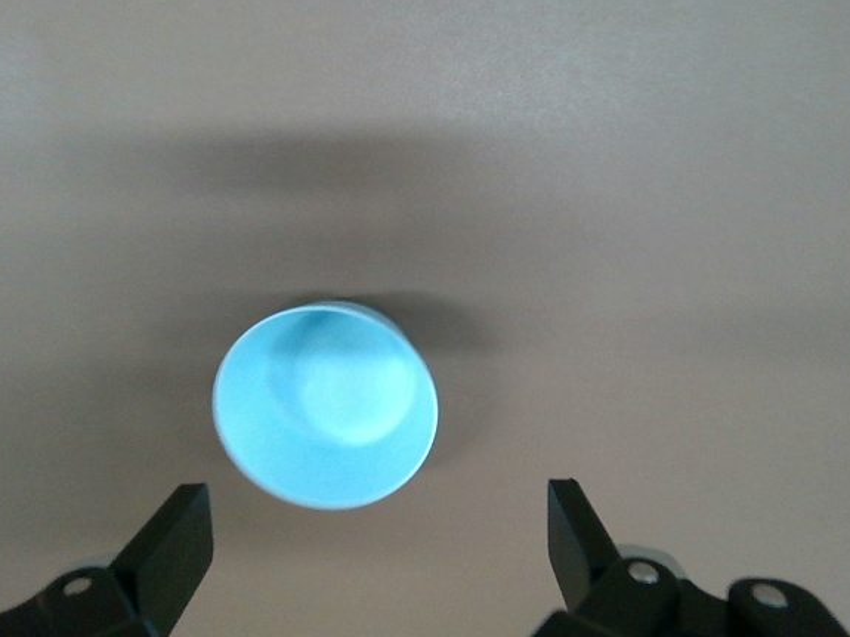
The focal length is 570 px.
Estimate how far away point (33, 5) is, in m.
0.30
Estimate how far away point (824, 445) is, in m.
0.35
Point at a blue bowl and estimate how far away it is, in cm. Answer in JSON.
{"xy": [323, 392], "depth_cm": 35.2}
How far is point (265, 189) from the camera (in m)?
0.32
